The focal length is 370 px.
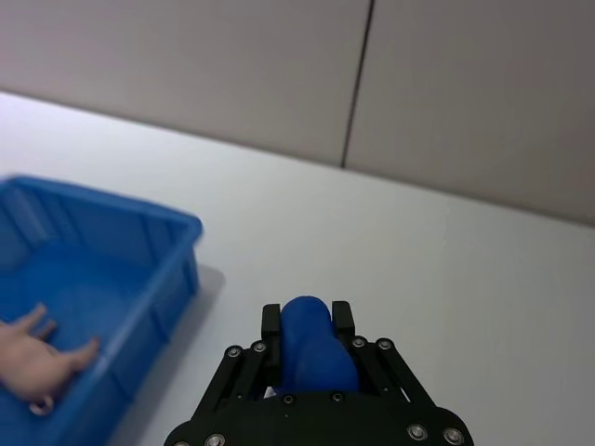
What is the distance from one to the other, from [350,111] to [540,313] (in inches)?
11.09

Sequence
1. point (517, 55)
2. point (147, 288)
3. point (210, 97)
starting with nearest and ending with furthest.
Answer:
1. point (147, 288)
2. point (517, 55)
3. point (210, 97)

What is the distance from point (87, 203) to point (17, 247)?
8.7 cm

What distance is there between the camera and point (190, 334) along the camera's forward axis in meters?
0.29

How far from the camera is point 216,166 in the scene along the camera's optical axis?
453mm

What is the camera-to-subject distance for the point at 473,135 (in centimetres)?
40.2

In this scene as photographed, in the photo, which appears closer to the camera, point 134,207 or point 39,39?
point 134,207

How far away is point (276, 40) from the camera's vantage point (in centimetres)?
39.5

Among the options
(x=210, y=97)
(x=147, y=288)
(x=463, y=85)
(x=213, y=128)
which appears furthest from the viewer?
(x=213, y=128)

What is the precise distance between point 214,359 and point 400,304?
16.4 cm

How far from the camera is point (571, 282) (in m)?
0.36

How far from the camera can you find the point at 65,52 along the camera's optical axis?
0.48 metres

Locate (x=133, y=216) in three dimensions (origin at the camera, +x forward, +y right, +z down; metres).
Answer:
(0.290, -0.129, -0.005)

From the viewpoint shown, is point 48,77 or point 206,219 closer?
point 206,219

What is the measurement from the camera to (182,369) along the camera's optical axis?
268 millimetres

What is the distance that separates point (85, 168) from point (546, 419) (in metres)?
0.51

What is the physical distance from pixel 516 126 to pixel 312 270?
0.26 meters

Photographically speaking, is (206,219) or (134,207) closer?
(134,207)

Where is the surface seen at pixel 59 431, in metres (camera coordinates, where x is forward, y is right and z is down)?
(0.173, -0.112, 0.099)

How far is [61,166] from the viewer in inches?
17.10

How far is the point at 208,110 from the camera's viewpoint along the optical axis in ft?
1.56

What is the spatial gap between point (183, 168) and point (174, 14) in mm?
172

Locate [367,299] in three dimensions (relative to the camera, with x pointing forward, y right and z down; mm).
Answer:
(325, 64, 68)
